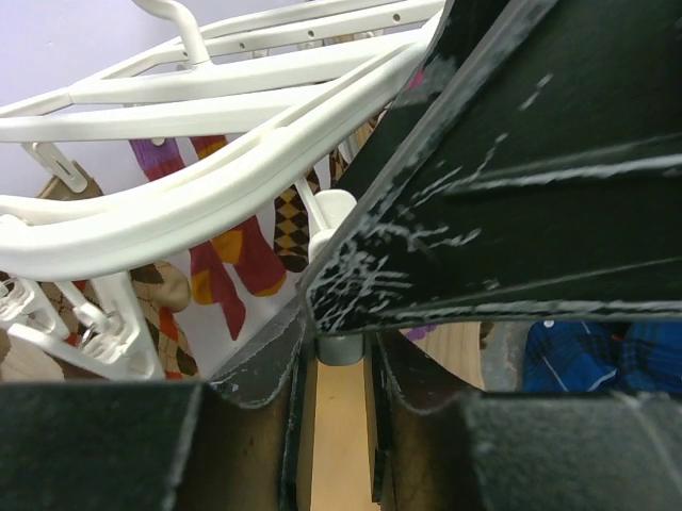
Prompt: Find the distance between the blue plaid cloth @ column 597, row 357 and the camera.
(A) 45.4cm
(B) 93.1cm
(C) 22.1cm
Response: A

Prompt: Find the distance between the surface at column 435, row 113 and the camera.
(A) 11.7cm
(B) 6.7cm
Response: B

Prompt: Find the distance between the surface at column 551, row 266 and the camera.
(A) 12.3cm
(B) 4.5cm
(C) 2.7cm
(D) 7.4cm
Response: D

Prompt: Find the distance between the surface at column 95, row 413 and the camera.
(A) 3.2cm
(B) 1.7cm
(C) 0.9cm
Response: A

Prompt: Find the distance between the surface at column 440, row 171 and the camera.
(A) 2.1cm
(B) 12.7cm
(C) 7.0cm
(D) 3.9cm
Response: C

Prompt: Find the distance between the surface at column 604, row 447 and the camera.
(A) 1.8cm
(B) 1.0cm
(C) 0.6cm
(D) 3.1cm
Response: D

